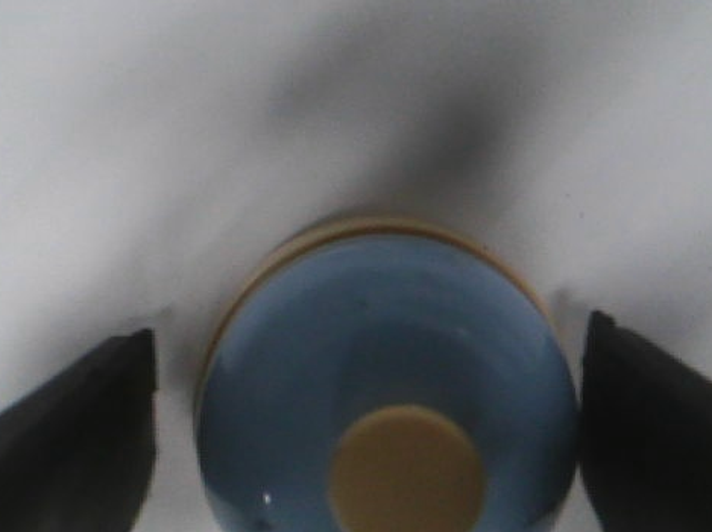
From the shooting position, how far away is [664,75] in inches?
5.23

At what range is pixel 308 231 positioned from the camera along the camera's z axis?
0.133m

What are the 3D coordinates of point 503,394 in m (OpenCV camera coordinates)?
(0.020, 0.017, 0.102)

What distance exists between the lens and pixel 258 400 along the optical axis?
104 millimetres

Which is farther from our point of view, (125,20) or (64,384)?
(125,20)

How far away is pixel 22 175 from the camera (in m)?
0.130

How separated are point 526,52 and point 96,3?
0.250 feet

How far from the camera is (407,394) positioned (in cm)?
10.0

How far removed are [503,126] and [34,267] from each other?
8.7 cm

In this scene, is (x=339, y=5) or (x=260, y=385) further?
(x=339, y=5)

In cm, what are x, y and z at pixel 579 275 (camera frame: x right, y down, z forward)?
(4.1, 0.2, 13.6)

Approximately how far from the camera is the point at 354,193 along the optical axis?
133 mm

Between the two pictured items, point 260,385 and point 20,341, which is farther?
point 20,341

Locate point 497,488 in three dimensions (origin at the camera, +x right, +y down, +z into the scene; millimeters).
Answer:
(19, 29, 101)

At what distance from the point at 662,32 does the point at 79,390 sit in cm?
11.3

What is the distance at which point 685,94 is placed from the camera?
0.133m

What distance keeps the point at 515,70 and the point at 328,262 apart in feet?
0.171

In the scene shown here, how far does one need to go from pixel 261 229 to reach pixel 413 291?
0.038 m

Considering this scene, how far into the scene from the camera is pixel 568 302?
136mm

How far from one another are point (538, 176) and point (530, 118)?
1.1 centimetres

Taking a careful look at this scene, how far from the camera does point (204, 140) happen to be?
0.429 feet
